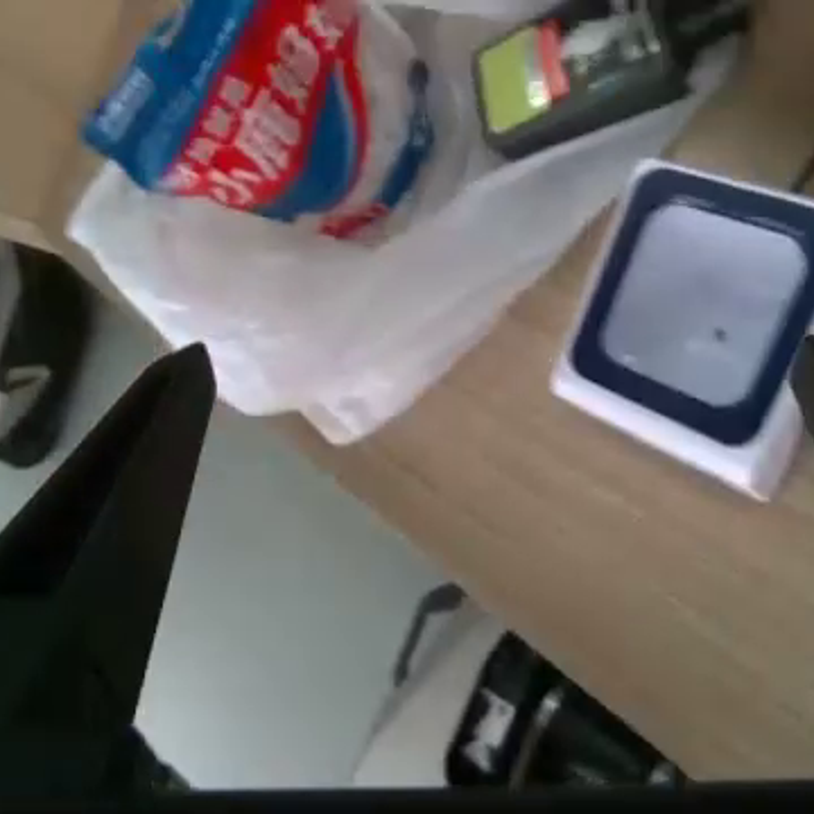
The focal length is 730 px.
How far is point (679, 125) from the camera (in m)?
0.359
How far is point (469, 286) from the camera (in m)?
0.366
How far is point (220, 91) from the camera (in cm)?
35.8
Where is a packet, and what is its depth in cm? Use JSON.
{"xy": [263, 114], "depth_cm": 37.8}
